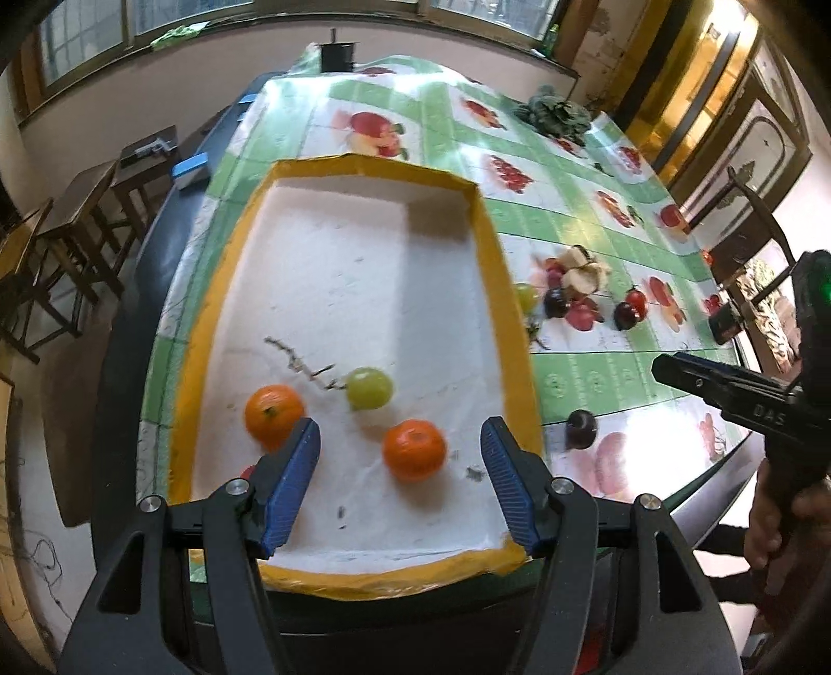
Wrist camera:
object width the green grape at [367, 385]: 1.1 in
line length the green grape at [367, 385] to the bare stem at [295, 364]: 2.0 in
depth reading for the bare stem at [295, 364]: 7.7 in
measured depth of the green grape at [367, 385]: 7.1 in
